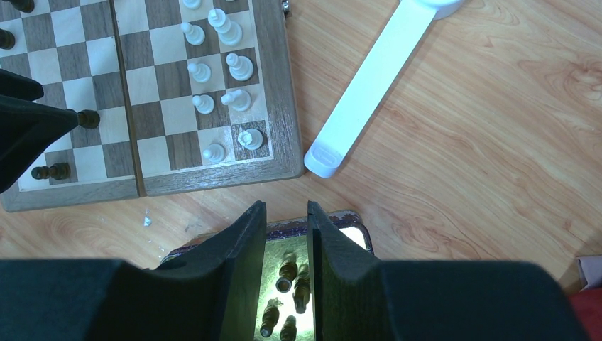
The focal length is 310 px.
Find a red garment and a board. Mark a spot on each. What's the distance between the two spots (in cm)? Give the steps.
Red garment: at (586, 301), depth: about 24.1 cm
Board: at (176, 131), depth: about 26.6 cm
Difference across the image: about 36.1 cm
Depth difference = 26.6 - 24.1 = 2.5 cm
Straight-line distance = sqrt(difference across the image^2 + depth difference^2) = sqrt(36.1^2 + 2.5^2) = 36.2 cm
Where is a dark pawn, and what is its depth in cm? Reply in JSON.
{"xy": [57, 172], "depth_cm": 27.0}
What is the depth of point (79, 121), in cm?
26.2
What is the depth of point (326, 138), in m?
0.258
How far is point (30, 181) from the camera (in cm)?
28.6
